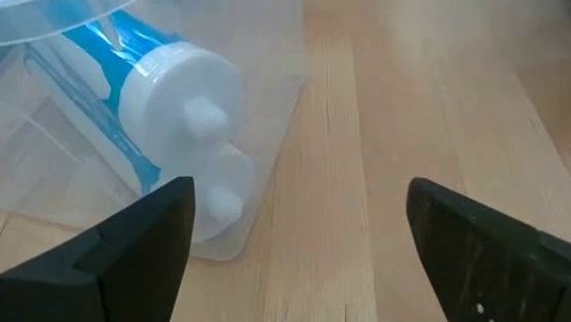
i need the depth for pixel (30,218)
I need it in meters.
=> 0.227 meters or so.
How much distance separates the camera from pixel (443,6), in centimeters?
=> Estimated at 29.9 centimeters.
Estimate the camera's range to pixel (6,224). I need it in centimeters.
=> I'd estimate 22.7 centimeters.
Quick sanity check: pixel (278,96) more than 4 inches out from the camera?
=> Yes
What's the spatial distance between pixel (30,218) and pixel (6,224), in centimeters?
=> Estimated: 1.5 centimeters.
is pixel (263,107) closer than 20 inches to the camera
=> Yes
